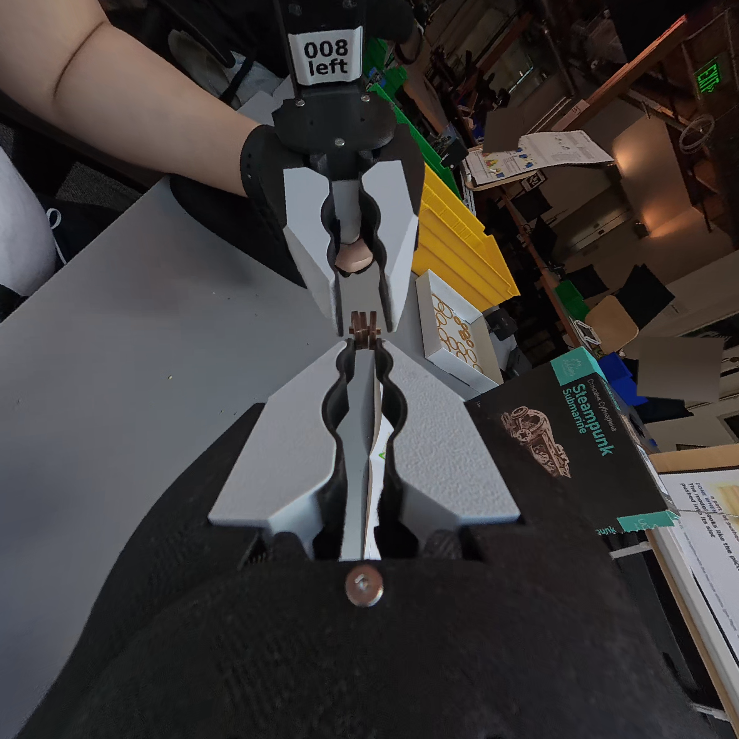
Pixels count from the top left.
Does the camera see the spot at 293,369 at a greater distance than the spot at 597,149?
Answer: nope
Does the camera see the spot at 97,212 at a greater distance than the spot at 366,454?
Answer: yep
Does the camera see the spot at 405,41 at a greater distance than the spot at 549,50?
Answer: nope
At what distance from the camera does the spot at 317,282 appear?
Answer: 15.5 centimetres
